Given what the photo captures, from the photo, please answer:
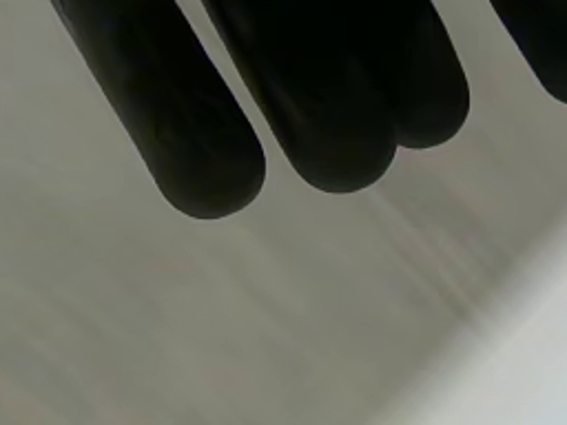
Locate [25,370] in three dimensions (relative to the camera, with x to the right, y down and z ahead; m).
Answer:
(-0.165, 0.104, 0.607)

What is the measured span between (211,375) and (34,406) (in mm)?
114

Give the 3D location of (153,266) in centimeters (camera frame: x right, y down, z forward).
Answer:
(-8.6, 3.7, 62.6)

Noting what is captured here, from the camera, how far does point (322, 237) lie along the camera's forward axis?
0.65 m

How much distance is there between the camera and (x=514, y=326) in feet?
2.15

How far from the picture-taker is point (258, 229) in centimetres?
64.0

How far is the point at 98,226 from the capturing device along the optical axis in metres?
0.62

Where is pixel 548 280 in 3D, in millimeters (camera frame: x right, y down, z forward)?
(212, 55, 677)

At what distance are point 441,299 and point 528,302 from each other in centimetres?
7.3

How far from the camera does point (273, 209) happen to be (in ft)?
2.11

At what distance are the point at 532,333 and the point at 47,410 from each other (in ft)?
1.10

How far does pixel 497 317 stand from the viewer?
26.30 inches

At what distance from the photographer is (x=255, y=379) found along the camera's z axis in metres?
0.63

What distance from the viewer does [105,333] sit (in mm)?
617

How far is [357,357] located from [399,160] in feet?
0.50

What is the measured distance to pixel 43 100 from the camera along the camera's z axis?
622mm

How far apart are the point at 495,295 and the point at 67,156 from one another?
12.96 inches
